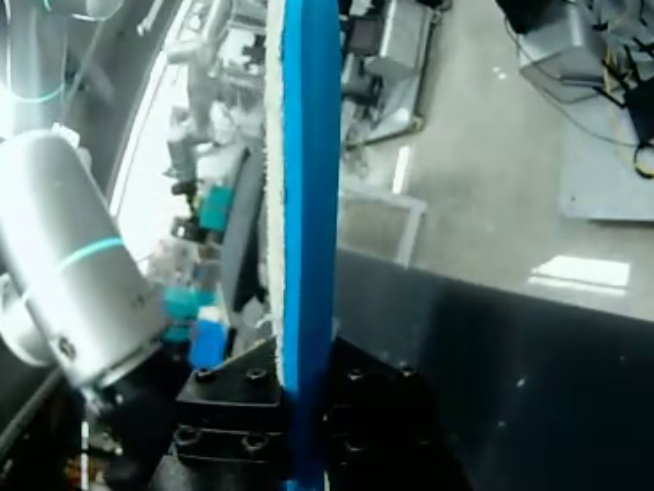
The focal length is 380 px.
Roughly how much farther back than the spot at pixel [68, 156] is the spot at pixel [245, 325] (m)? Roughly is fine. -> ~1.2 meters
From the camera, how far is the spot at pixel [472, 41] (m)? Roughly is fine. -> ~1.4 meters
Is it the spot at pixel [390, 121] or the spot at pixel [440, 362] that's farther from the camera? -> the spot at pixel [390, 121]
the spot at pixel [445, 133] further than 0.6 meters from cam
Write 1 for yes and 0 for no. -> 1
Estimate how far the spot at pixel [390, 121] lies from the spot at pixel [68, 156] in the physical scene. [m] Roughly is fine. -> ~1.9 meters
